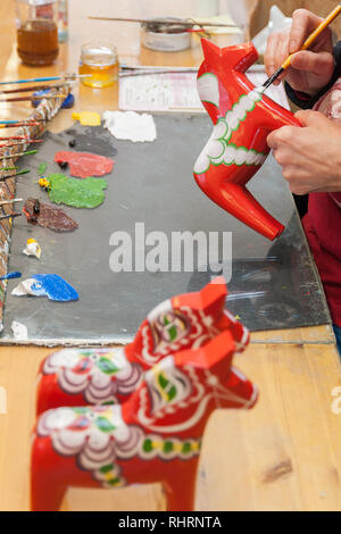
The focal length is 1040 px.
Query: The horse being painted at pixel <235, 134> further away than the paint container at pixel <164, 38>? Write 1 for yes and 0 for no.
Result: 0
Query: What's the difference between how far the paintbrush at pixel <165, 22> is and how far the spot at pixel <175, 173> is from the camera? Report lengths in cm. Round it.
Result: ~28 centimetres
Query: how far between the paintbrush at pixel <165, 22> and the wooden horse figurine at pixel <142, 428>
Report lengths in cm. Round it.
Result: ~79 centimetres
